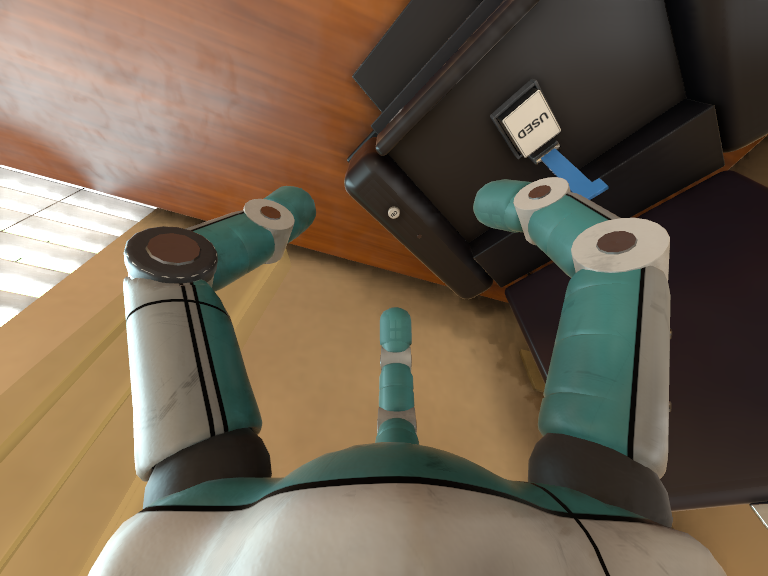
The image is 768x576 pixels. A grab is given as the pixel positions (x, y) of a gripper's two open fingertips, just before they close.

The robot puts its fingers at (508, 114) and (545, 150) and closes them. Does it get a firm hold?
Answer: No

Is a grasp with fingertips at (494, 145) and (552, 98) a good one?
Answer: Yes

